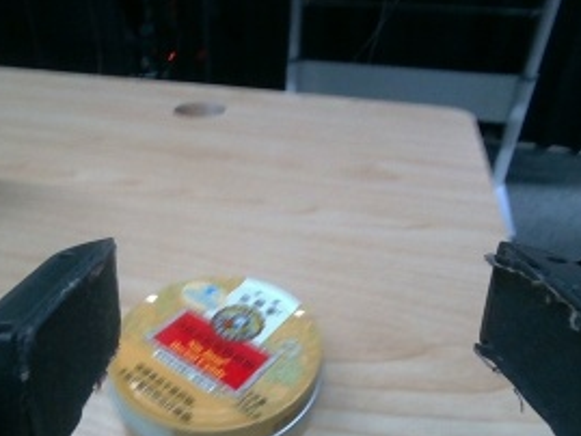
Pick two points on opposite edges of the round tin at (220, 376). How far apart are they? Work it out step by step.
Physical size ≈ 6.4 cm
Endpoints: (111, 376), (318, 376)
Apparent size = 318 − 111 = 207 px
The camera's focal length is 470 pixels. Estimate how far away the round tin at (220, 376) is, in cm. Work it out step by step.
Distance = focal length × physical size ÷ apparent size = 470 × 6.4 ÷ 207 = 14.5 cm
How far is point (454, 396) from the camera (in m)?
0.168
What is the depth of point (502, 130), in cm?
132.1
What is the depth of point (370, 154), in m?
0.361
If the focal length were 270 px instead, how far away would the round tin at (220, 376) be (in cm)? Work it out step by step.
Distance = focal length × physical size ÷ apparent size = 270 × 6.4 ÷ 207 = 8.3 cm
